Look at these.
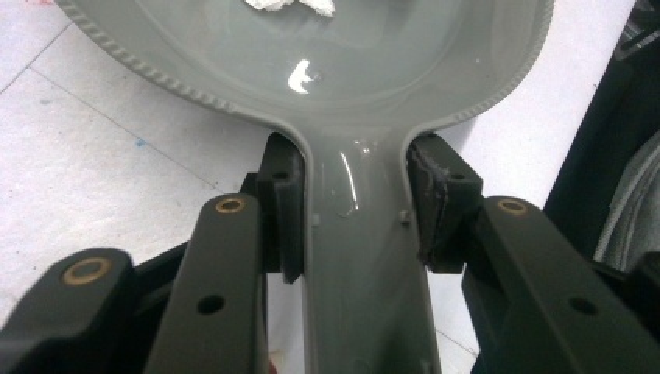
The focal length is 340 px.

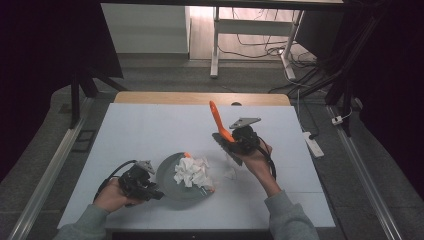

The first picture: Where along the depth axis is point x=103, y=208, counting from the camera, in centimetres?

11.3 cm

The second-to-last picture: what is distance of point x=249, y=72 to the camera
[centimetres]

12.0 cm

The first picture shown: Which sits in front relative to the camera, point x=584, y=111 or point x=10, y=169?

point x=10, y=169

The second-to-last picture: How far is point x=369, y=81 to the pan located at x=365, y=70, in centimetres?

0.5 cm

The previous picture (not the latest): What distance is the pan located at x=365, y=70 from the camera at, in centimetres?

13.1 cm

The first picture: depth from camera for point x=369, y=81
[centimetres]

13.1 cm

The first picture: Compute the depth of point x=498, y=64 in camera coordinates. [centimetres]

12.1 cm

